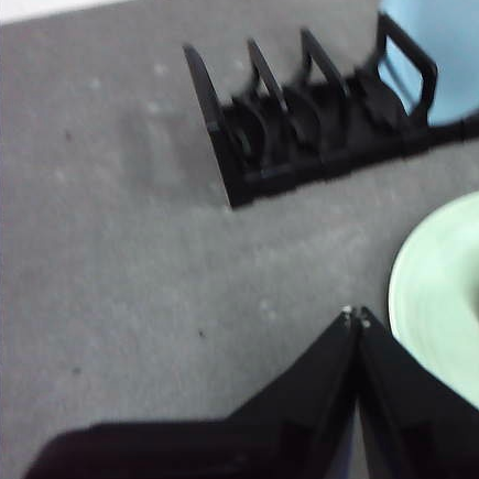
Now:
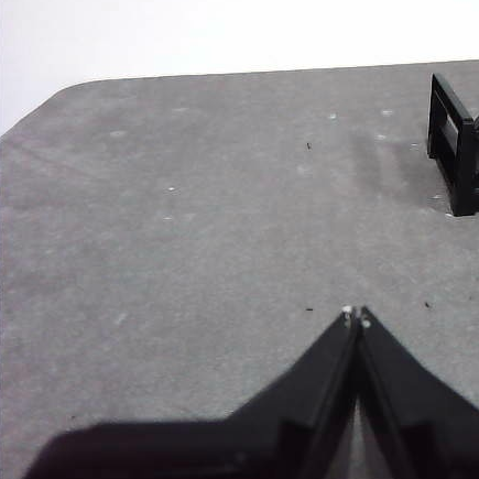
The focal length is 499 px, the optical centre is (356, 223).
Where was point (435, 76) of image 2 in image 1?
[187, 51]
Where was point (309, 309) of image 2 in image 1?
[77, 371]
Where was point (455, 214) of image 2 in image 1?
[232, 207]
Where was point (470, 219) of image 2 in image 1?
[248, 212]
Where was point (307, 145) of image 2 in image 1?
[66, 136]
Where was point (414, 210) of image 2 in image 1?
[190, 211]
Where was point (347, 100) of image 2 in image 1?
[113, 57]
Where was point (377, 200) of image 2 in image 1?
[149, 204]
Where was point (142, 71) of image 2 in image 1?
out of view
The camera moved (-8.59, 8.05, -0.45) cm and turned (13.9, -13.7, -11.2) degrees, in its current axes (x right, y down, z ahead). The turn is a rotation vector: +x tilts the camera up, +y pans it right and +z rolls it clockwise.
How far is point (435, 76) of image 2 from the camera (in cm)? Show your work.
Match in image 1: (187, 51)
Lens distortion: small
Without the rotation = (187, 51) rotated by (-13.9, 13.7, 11.2) degrees = (339, 167)
Disparity in x = 339 − 435 = -96 px
Pixels from centre = 339 − 356 = -17 px
Depth = (focal length × move right − pixels from centre × move ahead) / disparity = (499 × (-8.59) − (-17) × (-0.45)) / (-96) = (-4286.41 − 7.65) / (-96) = -4294.06 / (-96) = 44.7 cm
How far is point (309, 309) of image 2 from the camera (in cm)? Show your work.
Match in image 1: (77, 371)
Lens distortion: small
Without the rotation = (77, 371) rotated by (-13.9, 13.7, 11.2) degrees = (167, 443)
Disparity in x = 167 − 309 = -142 px
Pixels from centre = 167 − 356 = -189 px
Depth = (focal length × move right − pixels from centre × move ahead) / disparity = (499 × (-8.59) − (-189) × (-0.45)) / (-142) = (-4286.41 − 85.05) / (-142) = -4371.46 / (-142) = 30.8 cm
